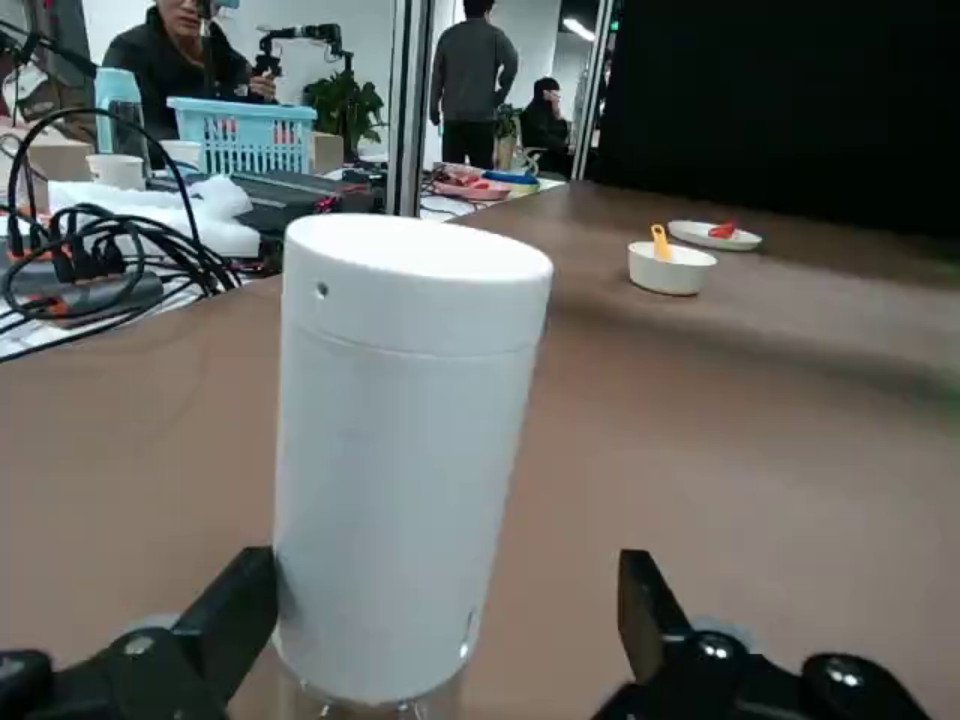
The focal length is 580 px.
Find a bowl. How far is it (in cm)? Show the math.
Position in the image: (681, 276)
Edges: (629, 261), (704, 276)
Apparent span = √((704 − 629)² + (276 − 261)²) = 76 px
True span ≈ 9.9 cm
Depth = focal length × true span / apparent span = 580 × 9.9 / 76 = 75.6 cm
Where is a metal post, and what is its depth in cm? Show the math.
Position in the image: (405, 158)
Edges: (391, 106), (427, 108)
Apparent span = √((427 − 391)² + (108 − 106)²) = 36 px
True span ≈ 5.0 cm
Depth = focal length × true span / apparent span = 580 × 5.0 / 36 = 80.6 cm
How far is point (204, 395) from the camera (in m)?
0.411
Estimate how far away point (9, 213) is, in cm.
52.2
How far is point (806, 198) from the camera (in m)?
1.671
